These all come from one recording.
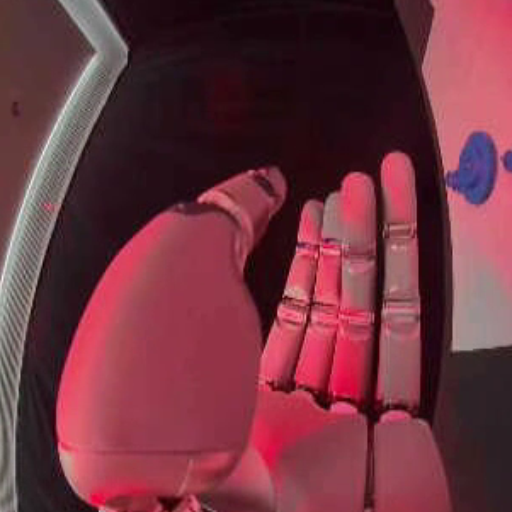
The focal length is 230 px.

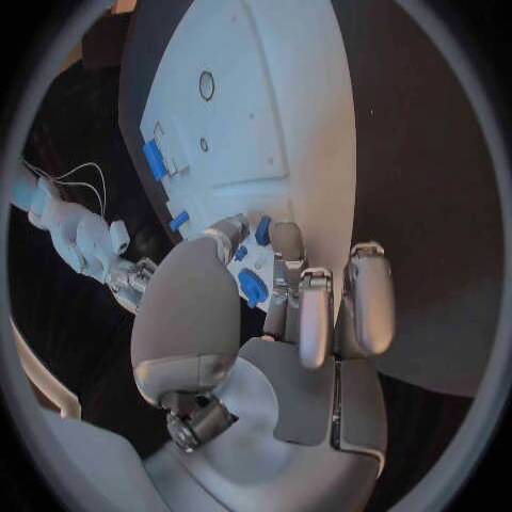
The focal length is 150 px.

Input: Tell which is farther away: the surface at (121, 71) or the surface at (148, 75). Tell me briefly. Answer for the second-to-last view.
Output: The surface at (121, 71) is the farther one.
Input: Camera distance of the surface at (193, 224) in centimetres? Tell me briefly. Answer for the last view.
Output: The depth is 25 centimeters.
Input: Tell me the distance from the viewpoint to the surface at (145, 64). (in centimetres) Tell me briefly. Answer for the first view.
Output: About 112 centimeters from the camera.
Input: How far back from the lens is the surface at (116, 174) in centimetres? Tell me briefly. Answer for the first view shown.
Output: 99 centimeters from the camera.
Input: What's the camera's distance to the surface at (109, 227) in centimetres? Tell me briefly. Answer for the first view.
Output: 94 centimeters.
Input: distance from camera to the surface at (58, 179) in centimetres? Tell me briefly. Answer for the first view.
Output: Close to 117 centimeters.
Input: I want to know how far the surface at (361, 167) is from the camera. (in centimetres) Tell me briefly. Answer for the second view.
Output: I'd estimate 7 centimeters.
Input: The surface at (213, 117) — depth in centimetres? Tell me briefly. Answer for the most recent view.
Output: 10 centimeters from the camera.
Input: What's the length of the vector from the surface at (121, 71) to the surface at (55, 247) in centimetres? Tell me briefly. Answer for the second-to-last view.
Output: About 105 centimeters apart.
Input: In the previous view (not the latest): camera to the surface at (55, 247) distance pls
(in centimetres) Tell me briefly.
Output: The depth is 115 centimeters.
